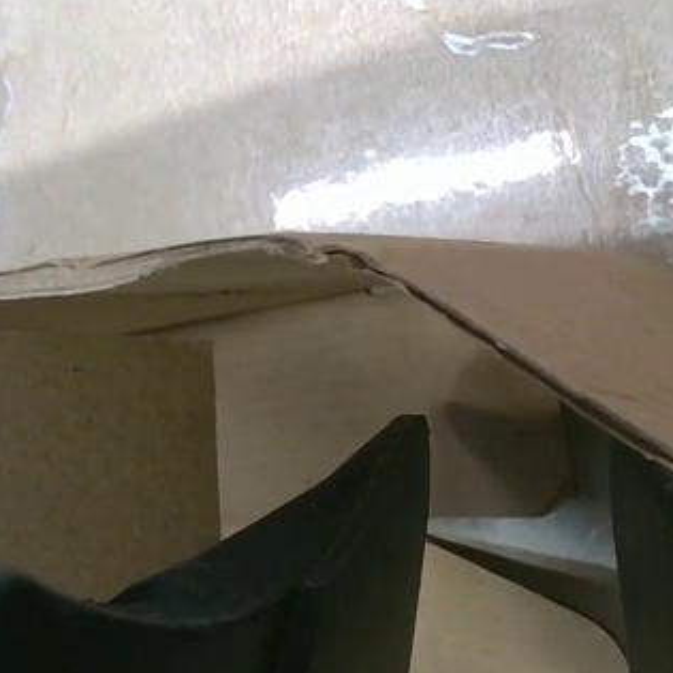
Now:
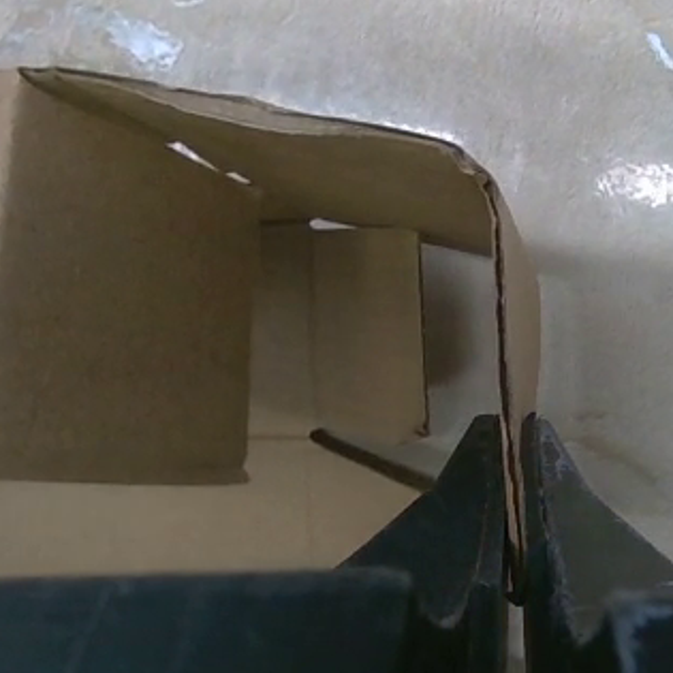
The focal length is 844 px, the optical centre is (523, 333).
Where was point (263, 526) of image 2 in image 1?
hidden
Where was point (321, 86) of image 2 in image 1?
[120, 182]
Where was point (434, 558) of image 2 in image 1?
on the gripper
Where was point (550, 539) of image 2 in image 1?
on the gripper
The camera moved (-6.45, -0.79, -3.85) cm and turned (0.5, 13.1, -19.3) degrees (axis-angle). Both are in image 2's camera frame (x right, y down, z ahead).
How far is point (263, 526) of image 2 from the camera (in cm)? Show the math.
Same point in image 1: hidden, so can't triangulate
Depth by eye ≈ 20.2 cm
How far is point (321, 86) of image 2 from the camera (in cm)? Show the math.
Same point in image 1: (120, 182)
Lens distortion: small
Without the rotation = (120, 182) rotated by (-0.5, -13.1, 19.3) degrees = (-58, -9)
Disparity in x = -58 − 321 = -379 px
Pixels from centre = -58 − 523 = -581 px
Depth = (focal length × move right − pixels from centre × move ahead) ÷ disparity = (844 × (-6.45) − (-581) × (-3.85)) ÷ (-379) = (-5443.8 − 2236.85) ÷ (-379) = -7680.65 ÷ (-379) = 20.3 cm
